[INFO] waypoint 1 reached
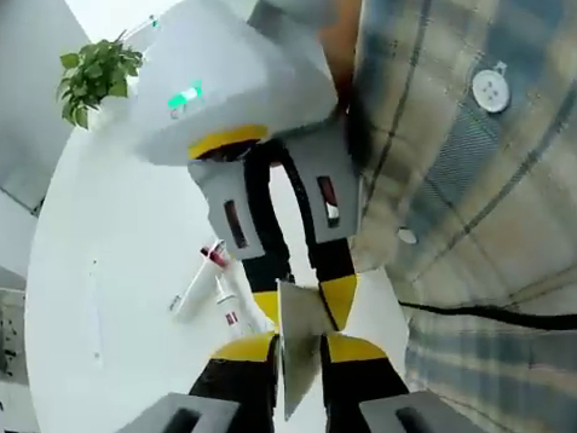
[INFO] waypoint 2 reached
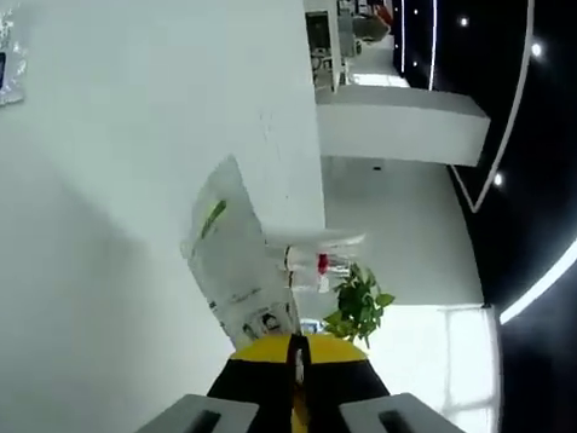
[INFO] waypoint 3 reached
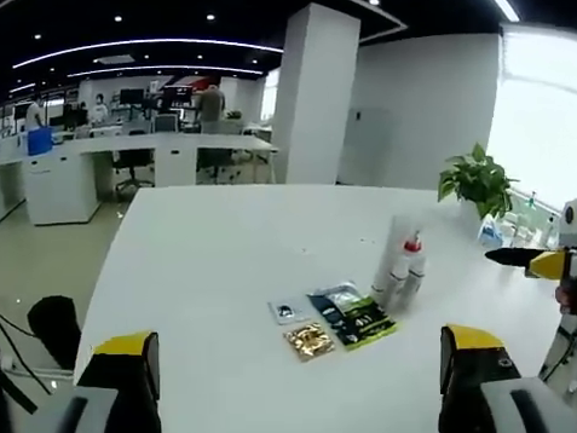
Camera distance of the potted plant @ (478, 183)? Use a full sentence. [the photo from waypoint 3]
The depth at the potted plant @ (478, 183) is 83.2 centimetres.
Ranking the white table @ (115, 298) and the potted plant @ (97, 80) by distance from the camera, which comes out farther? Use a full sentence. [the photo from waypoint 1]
Between the white table @ (115, 298) and the potted plant @ (97, 80), the one lying at greater depth is the potted plant.
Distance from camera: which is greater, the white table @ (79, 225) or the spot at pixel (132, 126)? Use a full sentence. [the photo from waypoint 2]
Of the white table @ (79, 225) and the spot at pixel (132, 126), the camera is farther from the spot at pixel (132, 126).
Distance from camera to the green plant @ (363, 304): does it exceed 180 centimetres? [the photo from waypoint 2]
No
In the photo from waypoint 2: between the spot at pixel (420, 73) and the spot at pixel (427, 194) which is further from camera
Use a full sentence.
Comparing the spot at pixel (427, 194) and the spot at pixel (420, 73), the more distant object is the spot at pixel (420, 73).
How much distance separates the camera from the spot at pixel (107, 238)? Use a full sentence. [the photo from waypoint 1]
The spot at pixel (107, 238) is at a depth of 50.2 centimetres.
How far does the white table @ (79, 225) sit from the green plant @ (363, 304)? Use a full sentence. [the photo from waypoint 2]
The distance separating the green plant @ (363, 304) and the white table @ (79, 225) is roughly 102.1 centimetres.
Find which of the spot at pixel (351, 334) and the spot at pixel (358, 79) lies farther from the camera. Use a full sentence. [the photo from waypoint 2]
Comparing the spot at pixel (351, 334) with the spot at pixel (358, 79), the object at greater depth is the spot at pixel (358, 79).
